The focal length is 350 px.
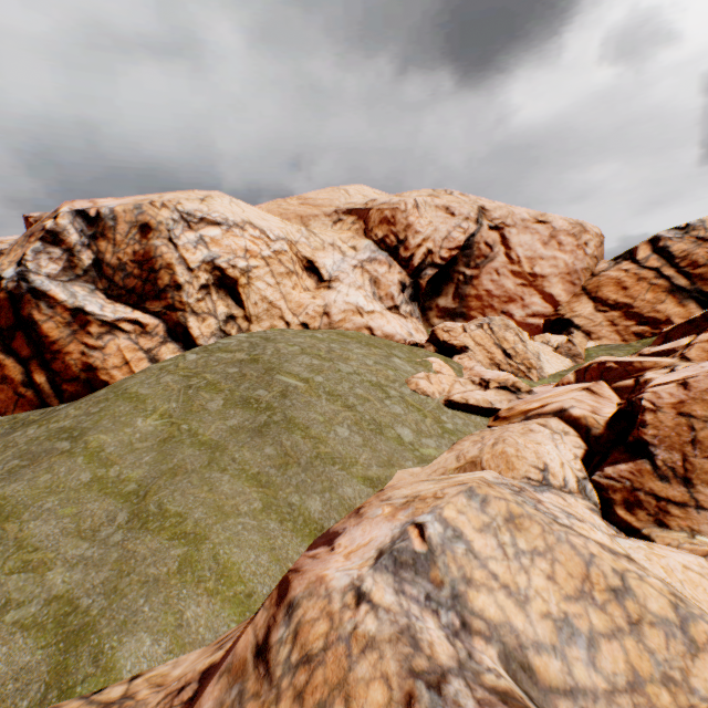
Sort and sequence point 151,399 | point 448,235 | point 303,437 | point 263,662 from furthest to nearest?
point 448,235
point 151,399
point 303,437
point 263,662

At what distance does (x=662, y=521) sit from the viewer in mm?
10258

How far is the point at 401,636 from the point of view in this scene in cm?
313

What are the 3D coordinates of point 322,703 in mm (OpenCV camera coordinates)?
(-253, 2802, 2842)

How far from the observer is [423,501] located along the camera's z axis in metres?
5.21

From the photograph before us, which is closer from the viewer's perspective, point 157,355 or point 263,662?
point 263,662

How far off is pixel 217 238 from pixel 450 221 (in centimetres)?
2465

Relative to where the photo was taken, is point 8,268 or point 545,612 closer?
point 545,612

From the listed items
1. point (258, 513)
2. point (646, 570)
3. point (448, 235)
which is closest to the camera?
point (646, 570)

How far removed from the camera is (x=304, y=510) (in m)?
12.5

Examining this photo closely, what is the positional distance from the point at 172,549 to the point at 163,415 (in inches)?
335

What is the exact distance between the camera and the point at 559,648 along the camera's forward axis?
11.6 ft

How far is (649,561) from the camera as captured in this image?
7.82m

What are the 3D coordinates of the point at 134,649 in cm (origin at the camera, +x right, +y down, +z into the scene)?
(-488, 657, 786)

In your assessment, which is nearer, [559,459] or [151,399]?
[559,459]

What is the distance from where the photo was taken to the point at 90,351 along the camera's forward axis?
2280 cm

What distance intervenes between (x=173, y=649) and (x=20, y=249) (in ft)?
93.9

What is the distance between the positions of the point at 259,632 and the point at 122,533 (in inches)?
391

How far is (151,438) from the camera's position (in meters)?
15.7

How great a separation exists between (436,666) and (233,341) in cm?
2434

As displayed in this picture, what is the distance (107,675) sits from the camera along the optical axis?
7.40 m

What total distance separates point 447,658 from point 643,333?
128ft

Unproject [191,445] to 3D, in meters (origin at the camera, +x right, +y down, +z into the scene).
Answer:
(-6.89, 3.88, 15.05)
